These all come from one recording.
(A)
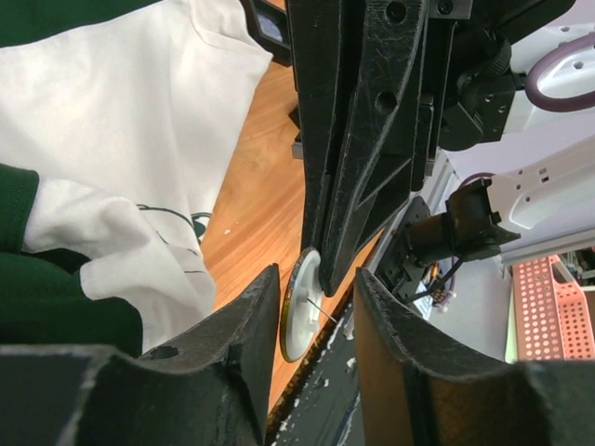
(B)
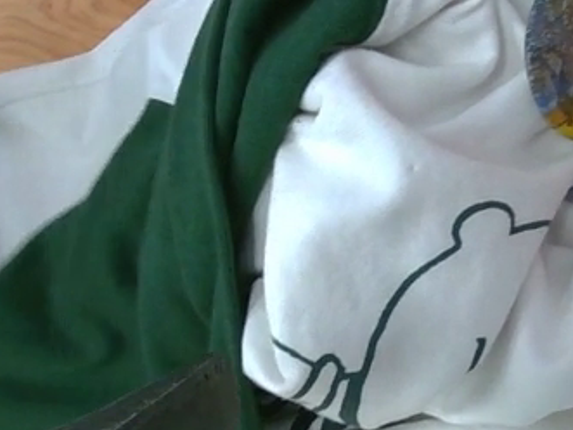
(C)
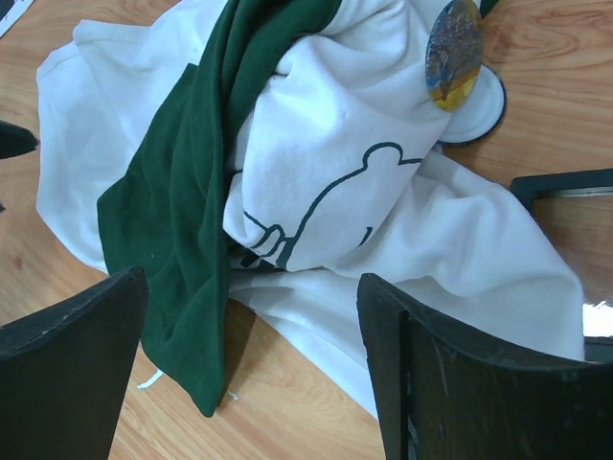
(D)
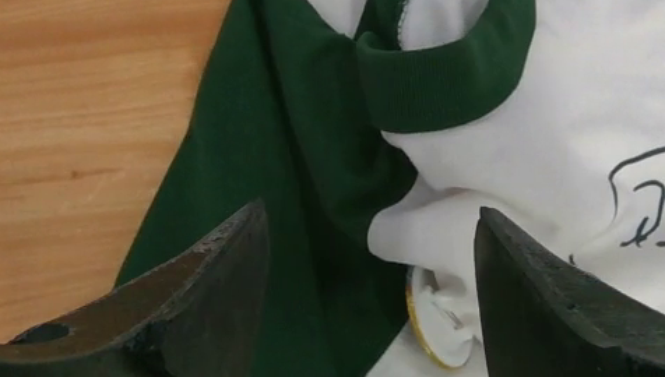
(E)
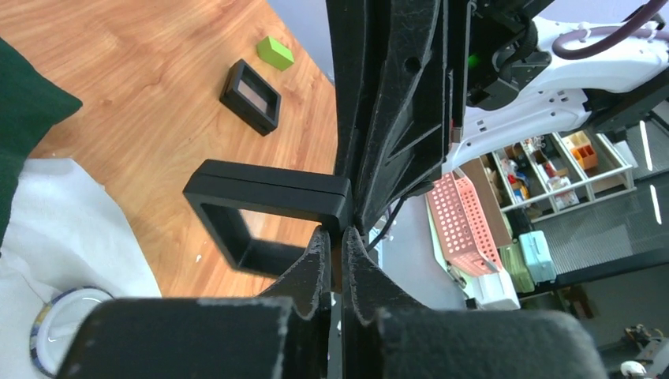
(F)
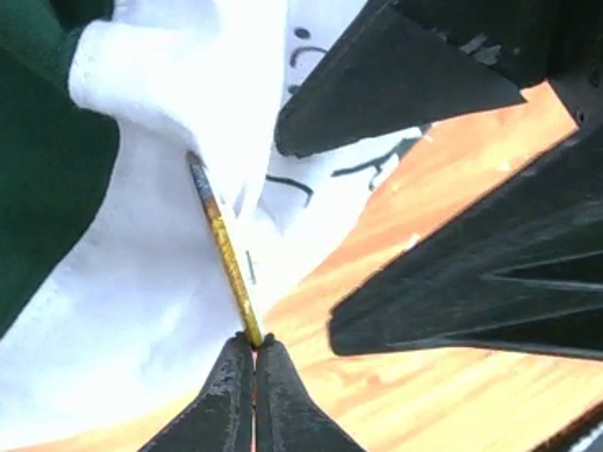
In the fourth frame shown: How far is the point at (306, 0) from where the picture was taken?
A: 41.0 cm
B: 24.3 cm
B
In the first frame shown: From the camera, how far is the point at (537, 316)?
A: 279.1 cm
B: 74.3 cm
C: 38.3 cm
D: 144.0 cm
B
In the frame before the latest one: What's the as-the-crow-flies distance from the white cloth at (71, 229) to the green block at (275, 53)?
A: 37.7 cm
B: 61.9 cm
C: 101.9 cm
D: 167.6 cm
A
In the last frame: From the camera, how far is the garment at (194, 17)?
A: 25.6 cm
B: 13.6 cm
B
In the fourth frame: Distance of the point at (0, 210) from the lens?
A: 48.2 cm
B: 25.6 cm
B
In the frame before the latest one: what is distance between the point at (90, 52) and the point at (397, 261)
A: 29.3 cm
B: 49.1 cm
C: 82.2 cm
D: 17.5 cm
B
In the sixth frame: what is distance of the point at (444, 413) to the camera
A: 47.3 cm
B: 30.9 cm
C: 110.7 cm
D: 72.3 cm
B
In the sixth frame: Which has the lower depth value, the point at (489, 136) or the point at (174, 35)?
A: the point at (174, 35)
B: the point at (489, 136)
A
